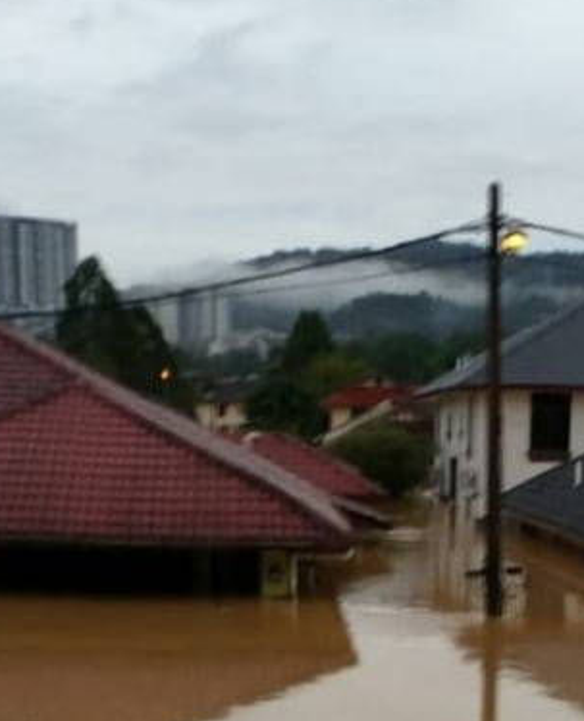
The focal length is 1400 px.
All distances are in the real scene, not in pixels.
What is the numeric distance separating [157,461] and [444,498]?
17.7 m

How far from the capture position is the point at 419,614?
16.3 metres

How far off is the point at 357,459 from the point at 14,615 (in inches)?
798

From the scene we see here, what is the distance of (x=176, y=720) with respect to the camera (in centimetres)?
1077

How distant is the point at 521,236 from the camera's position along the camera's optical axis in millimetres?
14705

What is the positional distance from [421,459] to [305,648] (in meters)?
23.5

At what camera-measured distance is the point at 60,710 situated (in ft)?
36.3

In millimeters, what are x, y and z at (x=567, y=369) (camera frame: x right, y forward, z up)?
(5761, 28991, -171)

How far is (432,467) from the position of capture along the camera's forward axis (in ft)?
133

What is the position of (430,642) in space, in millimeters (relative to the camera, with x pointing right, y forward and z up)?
(1429, 14248, -2919)

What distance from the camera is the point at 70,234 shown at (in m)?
22.8

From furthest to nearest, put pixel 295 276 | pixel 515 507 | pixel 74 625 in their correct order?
1. pixel 515 507
2. pixel 295 276
3. pixel 74 625

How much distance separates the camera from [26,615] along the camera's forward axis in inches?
617

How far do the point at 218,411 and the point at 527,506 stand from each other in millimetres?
40752

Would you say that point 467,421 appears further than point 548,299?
No

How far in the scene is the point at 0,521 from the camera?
16375 millimetres

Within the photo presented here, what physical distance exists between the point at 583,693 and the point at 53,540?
6953mm

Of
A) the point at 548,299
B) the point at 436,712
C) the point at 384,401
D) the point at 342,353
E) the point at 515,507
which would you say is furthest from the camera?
the point at 342,353

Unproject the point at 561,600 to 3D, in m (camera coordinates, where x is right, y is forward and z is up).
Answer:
(3.37, 17.17, -3.00)

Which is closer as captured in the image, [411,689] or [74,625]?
[411,689]

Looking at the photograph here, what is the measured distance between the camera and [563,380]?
28577mm

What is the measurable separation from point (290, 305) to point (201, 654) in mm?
65113
